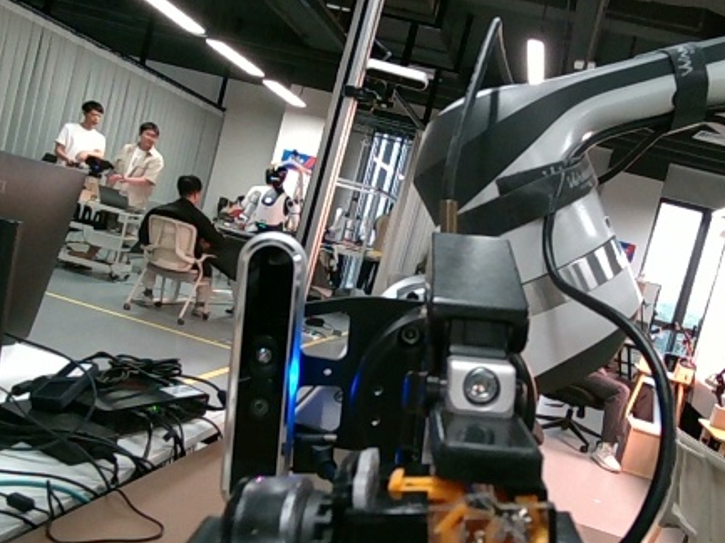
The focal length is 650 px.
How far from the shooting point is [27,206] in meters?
1.098

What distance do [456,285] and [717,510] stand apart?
5.643 ft

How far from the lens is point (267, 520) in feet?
0.444

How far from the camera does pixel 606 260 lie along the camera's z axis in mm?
407

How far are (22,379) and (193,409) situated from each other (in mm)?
315

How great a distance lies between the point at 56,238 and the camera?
1210 mm

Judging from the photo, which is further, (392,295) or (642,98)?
(642,98)

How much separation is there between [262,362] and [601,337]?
0.786ft

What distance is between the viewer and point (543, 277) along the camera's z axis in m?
0.403

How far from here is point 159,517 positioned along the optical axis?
90.6cm

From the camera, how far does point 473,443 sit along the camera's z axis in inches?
5.55

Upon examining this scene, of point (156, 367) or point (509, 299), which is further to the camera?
point (156, 367)

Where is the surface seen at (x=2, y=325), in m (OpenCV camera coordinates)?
(-0.515, 0.079, 0.987)

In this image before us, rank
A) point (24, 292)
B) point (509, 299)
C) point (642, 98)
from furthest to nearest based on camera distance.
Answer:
1. point (24, 292)
2. point (642, 98)
3. point (509, 299)

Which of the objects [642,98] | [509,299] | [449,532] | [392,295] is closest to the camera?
[449,532]

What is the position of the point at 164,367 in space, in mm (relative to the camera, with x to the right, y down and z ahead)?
(-405, 200, 1384)

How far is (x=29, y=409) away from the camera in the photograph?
3.691 ft

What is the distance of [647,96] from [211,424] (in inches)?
42.98

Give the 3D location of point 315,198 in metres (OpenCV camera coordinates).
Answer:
(-0.091, -0.145, 1.319)

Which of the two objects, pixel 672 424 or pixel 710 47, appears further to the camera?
pixel 710 47

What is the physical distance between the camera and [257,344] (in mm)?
265

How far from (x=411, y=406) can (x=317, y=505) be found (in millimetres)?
120

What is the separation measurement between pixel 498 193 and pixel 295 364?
208 millimetres
